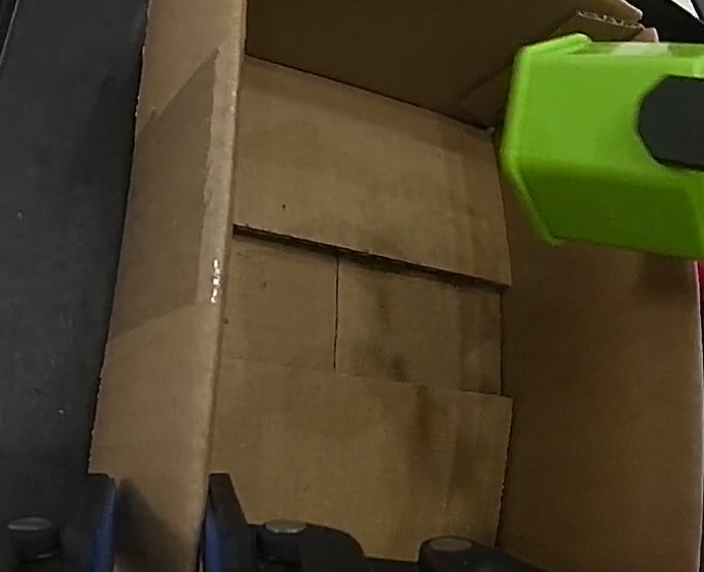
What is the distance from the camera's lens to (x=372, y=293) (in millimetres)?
250

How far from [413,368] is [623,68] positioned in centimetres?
12.3

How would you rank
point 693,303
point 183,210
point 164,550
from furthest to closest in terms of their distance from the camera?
1. point 693,303
2. point 183,210
3. point 164,550

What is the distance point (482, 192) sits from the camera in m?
0.28

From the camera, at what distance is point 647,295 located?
8.75 inches

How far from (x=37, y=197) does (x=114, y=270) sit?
0.03 metres

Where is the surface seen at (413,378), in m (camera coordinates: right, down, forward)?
(0.021, 0.030, 0.249)

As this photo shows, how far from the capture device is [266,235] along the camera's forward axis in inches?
9.29

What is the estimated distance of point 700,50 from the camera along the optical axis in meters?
0.16

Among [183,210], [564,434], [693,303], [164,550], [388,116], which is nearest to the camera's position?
[164,550]

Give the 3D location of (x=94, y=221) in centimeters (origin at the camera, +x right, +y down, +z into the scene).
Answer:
(-7.9, -2.0, 22.6)

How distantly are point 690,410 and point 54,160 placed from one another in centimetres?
20.6

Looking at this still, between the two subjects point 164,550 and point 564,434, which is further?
point 564,434

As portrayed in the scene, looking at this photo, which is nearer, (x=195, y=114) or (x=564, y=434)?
(x=195, y=114)

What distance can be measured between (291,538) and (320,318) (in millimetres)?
138

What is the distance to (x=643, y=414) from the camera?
21.3cm

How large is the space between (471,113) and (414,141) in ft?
0.09

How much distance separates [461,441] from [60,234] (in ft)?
0.47

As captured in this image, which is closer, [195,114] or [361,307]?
[195,114]

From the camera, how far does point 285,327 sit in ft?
0.76

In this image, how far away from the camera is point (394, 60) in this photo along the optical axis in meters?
0.26

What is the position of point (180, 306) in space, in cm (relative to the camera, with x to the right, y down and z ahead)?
(-3.3, 0.4, 14.5)

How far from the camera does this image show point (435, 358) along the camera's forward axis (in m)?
0.26
